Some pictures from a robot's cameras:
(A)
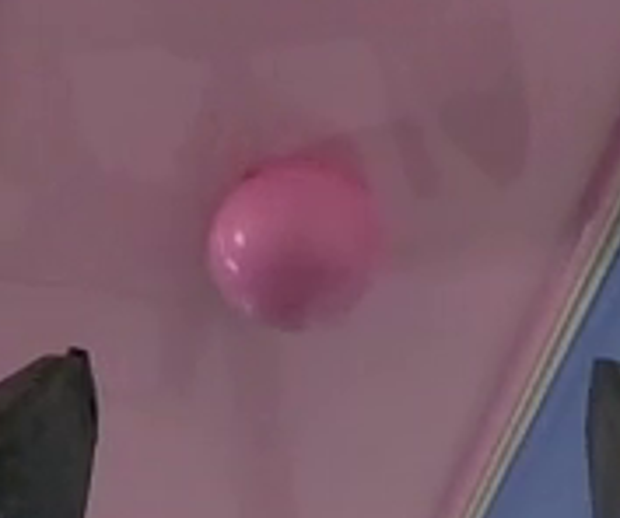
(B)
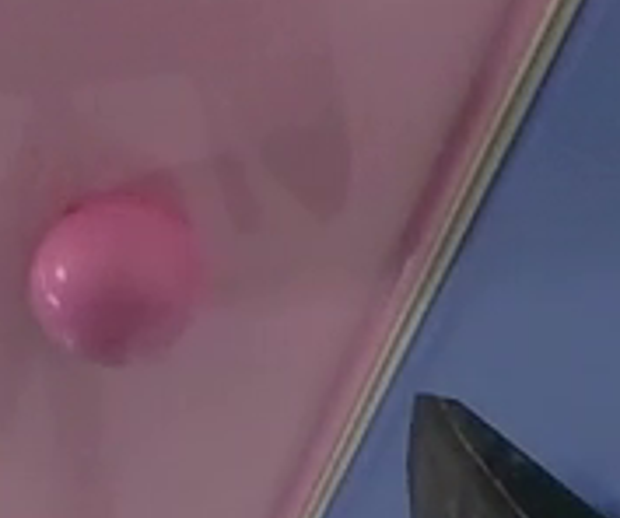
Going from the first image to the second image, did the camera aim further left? no
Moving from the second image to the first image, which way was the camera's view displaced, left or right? left
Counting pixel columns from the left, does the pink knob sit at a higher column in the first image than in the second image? yes
